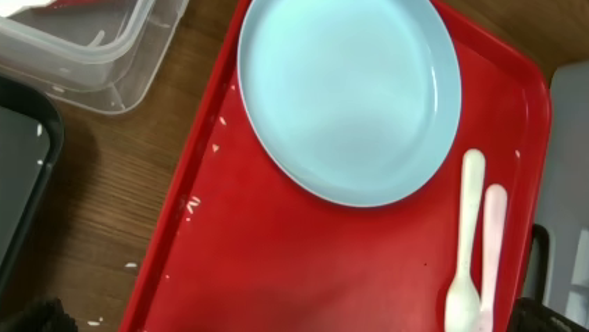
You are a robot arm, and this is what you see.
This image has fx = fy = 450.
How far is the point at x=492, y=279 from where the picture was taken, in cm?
about 37.4 cm
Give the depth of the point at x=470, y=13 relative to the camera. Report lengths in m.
about 0.406 m
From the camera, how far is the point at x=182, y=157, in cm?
about 28.0 cm
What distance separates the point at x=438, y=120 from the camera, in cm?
about 36.0 cm
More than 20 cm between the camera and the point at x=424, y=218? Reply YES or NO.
YES
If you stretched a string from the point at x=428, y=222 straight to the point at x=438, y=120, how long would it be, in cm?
about 8.3 cm
